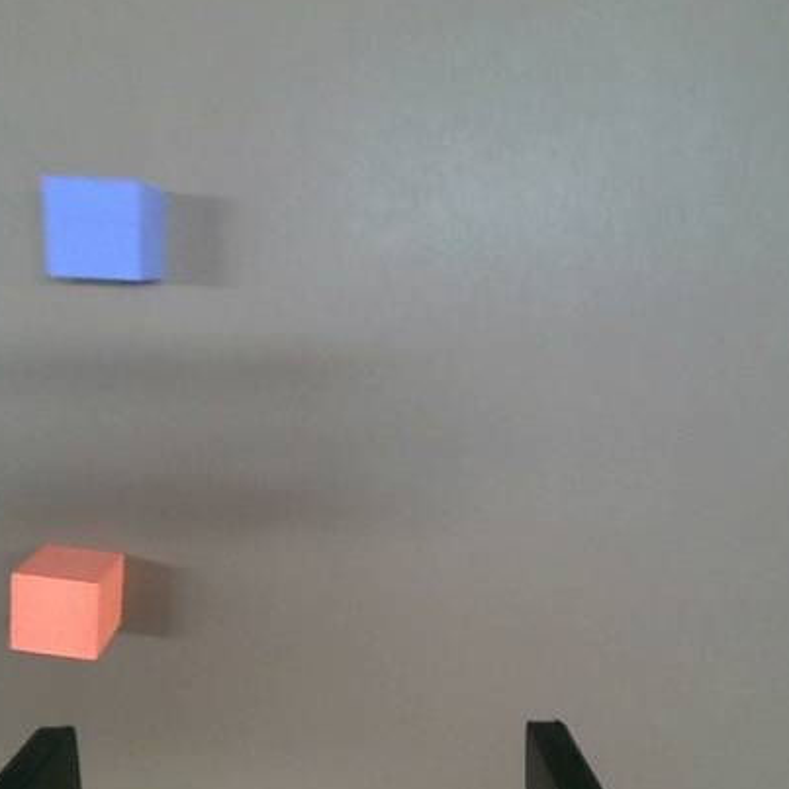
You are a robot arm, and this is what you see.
Which side should I shove the blue block at (102, 222) from, left or right, so it slides out of the frame across the closer side edge?
A. right
B. left
-> A
Nudging the orange block at (67, 590) so it sits further from the image's vertical centre line means moving it which way, left or right?
A. right
B. left
-> B
